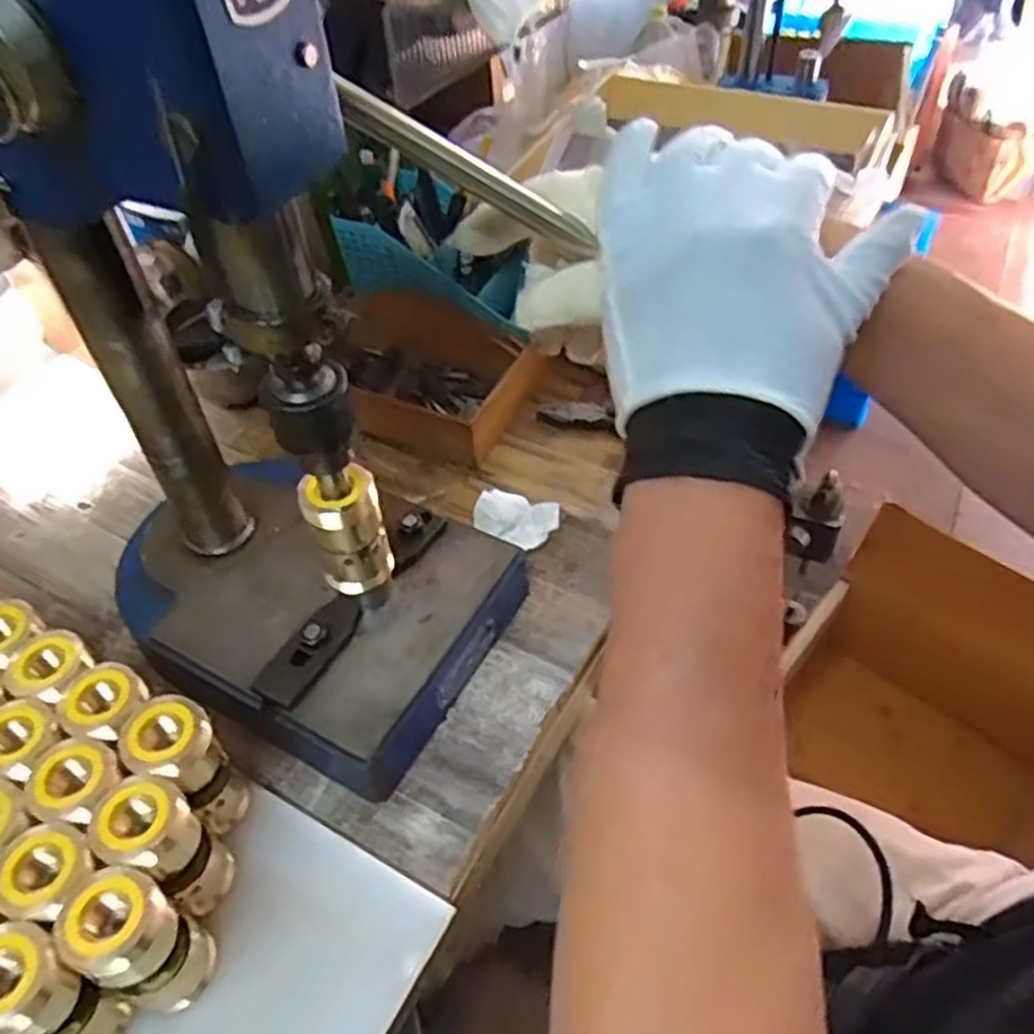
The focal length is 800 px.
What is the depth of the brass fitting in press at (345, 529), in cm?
47.0
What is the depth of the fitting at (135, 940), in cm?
37.7
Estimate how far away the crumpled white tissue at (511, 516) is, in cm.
58.8
